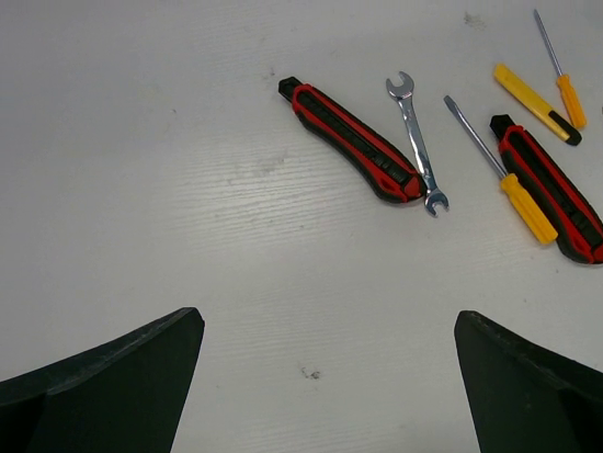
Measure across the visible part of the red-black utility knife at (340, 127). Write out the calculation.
Actual size ≈ 15.5 cm
Endpoints: (288, 77), (415, 199)
Size in pixels = √((415 - 288)² + (199 - 77)²) = 176 px
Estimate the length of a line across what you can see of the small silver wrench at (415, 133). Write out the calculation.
Actual size ≈ 11.4 cm
Endpoints: (400, 85), (438, 203)
Size in pixels = √((438 - 400)² + (203 - 85)²) = 124 px
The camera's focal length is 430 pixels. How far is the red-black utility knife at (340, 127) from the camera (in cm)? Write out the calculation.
Distance = focal length × actual size / size in pixels = 430 × 15.5 / 176 = 37.9 cm
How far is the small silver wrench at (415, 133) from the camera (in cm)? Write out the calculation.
Distance = focal length × actual size / size in pixels = 430 × 11.4 / 124 = 39.5 cm
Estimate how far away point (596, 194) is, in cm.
38.3
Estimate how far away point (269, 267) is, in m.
0.376
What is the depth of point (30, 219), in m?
0.379
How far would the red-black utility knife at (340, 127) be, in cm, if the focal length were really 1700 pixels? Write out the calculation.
Distance = focal length × actual size / size in pixels = 1700 × 15.5 / 176 = 149.7 cm
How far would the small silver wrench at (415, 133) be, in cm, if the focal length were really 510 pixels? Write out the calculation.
Distance = focal length × actual size / size in pixels = 510 × 11.4 / 124 = 46.9 cm
